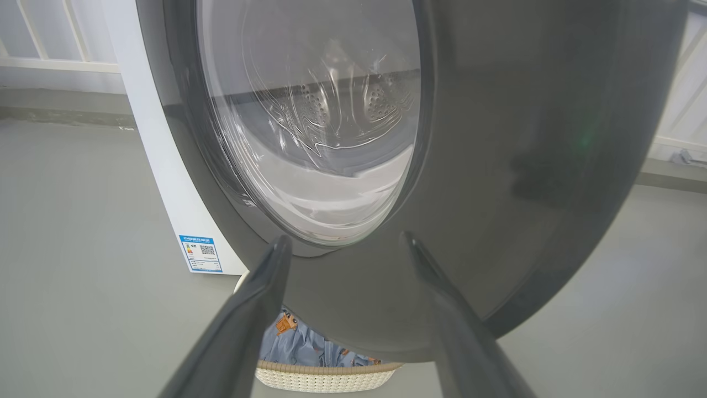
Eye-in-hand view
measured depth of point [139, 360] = 45.1 centimeters.
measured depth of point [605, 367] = 53.3 centimeters.
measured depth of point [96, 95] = 117.8 centimeters.
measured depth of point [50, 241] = 62.4 centimeters.
